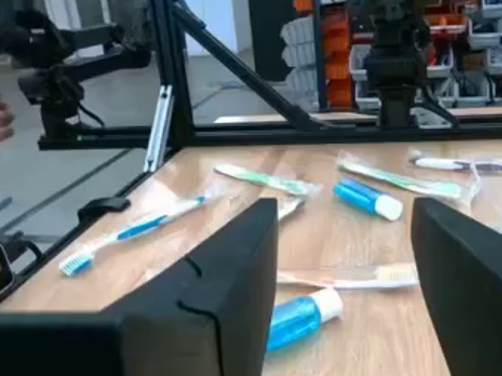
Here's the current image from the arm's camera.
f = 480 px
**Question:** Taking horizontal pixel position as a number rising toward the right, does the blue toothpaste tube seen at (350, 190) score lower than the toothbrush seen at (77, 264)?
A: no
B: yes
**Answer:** A

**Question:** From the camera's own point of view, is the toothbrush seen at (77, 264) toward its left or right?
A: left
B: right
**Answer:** A

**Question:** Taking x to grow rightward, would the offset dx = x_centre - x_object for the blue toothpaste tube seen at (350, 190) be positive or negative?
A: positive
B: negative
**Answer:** B

